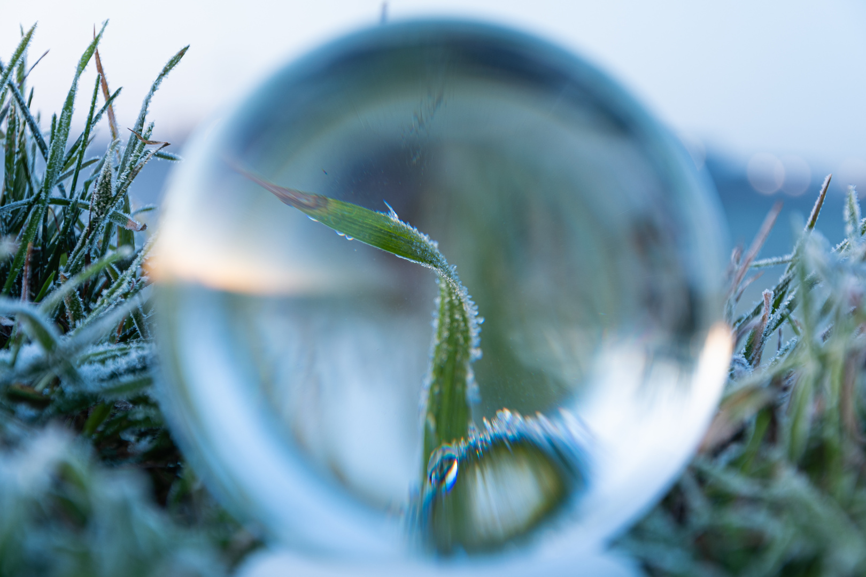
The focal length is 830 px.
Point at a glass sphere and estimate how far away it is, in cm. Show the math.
Pixel: (380, 332)
Endpoints: (159, 289), (718, 311)
Size in the image = sqrt((718 - 159)^2 + (311 - 289)^2) = 559 px
True size ≈ 7.9 cm
Depth = focal length * true size / size in the image = 830 * 7.9 / 559 = 11.7 cm
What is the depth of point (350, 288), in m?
0.122
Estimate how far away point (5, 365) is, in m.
0.125
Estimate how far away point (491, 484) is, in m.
0.118
